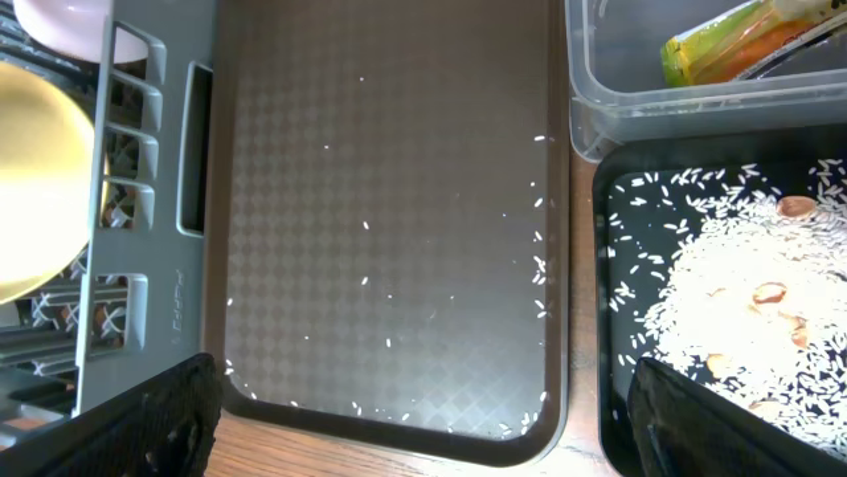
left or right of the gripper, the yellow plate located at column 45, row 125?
Left
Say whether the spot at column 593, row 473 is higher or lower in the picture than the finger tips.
Lower
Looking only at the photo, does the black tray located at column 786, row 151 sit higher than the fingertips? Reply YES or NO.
YES
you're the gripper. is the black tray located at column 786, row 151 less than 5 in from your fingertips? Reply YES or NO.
NO
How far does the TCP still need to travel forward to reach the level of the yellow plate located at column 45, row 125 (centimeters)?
About 26.1 cm
